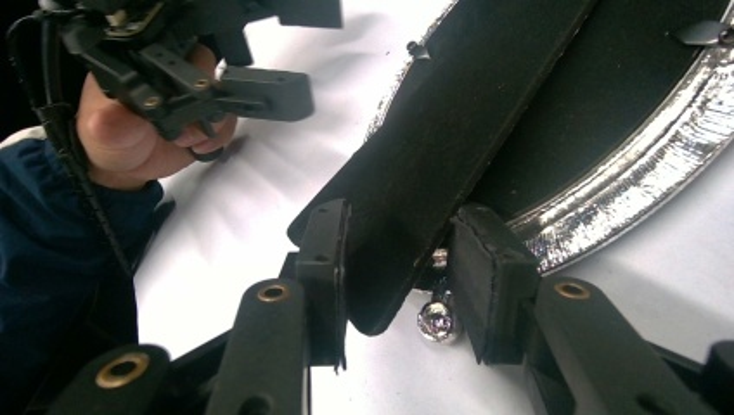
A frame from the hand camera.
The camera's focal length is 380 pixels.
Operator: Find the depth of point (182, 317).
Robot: 21.6 cm
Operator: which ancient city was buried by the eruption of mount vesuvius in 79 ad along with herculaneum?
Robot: it was pompeii.
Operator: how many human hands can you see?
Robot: just one
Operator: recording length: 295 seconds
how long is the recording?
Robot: the recording is 295 seconds long.
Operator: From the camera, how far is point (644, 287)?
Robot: 8.5 cm
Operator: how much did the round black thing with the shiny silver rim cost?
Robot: i can't tell what it cost from a photo.
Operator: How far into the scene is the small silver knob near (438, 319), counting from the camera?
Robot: 9.5 cm
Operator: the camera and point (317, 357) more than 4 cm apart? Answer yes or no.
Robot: Yes
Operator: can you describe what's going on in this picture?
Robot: a black gripper at the bottom of the view is reaching toward a flat black strip lying over a round black object with a shiny silver rim. it's all on a white surface. on the left, a person in a dark blue sleeve is holding another black gripper.
